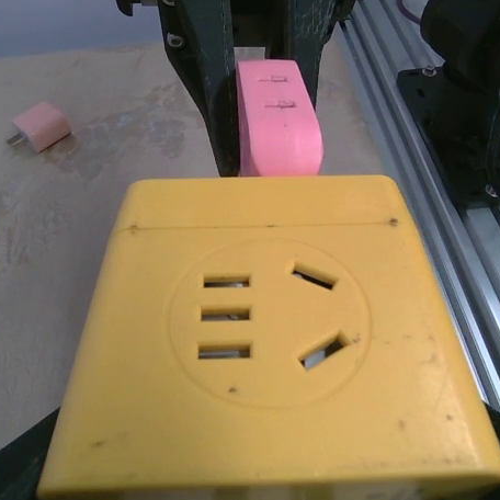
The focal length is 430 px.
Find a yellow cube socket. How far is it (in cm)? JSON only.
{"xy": [270, 362], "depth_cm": 5.9}
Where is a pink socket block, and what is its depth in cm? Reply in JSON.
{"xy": [280, 128], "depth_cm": 9.7}
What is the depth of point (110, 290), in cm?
6.8
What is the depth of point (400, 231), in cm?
7.6
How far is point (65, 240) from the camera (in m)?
0.375
